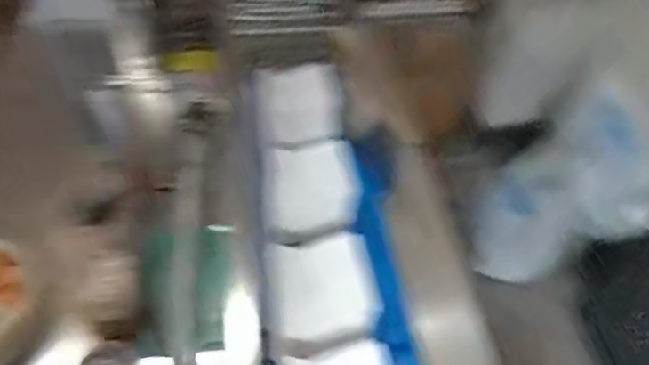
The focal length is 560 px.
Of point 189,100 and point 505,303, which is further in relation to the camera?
point 505,303

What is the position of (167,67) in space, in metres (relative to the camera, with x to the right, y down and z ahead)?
(-0.352, -0.259, 1.256)

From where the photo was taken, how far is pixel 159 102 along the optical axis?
123.8cm

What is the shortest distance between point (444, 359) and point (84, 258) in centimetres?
99.5

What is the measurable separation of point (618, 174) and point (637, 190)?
0.208 ft

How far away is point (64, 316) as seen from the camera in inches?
29.77

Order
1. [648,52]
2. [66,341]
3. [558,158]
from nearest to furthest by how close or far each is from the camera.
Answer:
[66,341]
[648,52]
[558,158]

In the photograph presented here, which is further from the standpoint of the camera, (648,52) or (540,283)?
(540,283)

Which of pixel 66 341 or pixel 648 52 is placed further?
pixel 648 52

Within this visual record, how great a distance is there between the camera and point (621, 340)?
1.359m

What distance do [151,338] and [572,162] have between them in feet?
3.323

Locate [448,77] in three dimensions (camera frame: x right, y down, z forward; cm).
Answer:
(32.6, -27.5, 147.2)

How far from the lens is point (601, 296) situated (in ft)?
4.494

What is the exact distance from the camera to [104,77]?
129.9 cm

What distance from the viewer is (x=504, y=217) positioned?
4.521 feet

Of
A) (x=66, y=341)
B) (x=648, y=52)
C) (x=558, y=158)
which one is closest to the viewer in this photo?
(x=66, y=341)

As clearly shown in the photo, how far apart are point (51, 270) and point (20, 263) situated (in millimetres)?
40

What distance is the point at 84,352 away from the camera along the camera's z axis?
0.760m

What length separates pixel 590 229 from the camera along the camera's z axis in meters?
1.352

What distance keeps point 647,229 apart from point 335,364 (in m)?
1.004

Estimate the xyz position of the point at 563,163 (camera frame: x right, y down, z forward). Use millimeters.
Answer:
(563, -45, 1319)

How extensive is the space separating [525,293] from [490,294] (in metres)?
0.088

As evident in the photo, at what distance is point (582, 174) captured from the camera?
1307 mm
